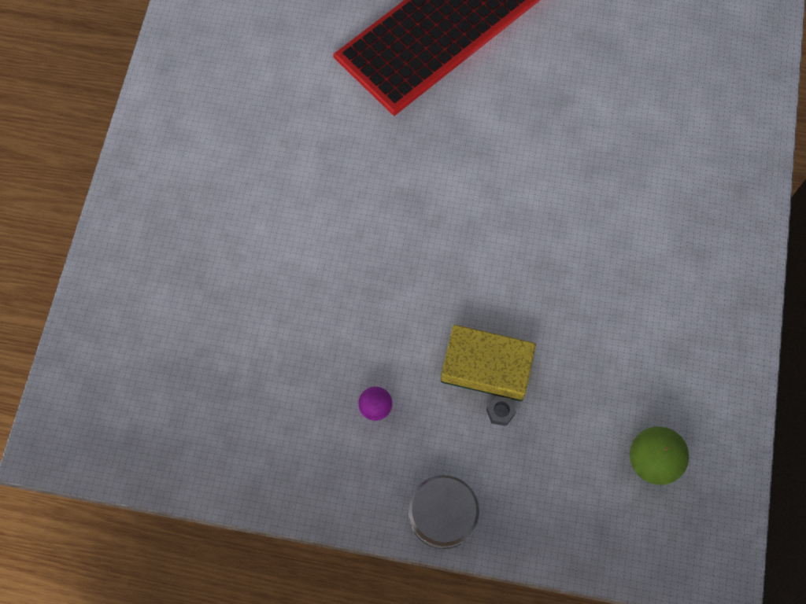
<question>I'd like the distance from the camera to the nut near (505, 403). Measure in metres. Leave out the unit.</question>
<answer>1.36</answer>
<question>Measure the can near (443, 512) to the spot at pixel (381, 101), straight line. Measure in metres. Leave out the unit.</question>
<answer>0.59</answer>
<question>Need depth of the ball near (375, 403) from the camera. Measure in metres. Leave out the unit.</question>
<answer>1.33</answer>
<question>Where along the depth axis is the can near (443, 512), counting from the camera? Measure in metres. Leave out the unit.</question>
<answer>1.29</answer>
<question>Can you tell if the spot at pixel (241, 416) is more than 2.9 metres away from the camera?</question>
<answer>no</answer>
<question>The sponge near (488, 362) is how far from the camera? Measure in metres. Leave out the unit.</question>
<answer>1.36</answer>
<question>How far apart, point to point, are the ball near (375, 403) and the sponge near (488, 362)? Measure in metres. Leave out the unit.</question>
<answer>0.15</answer>
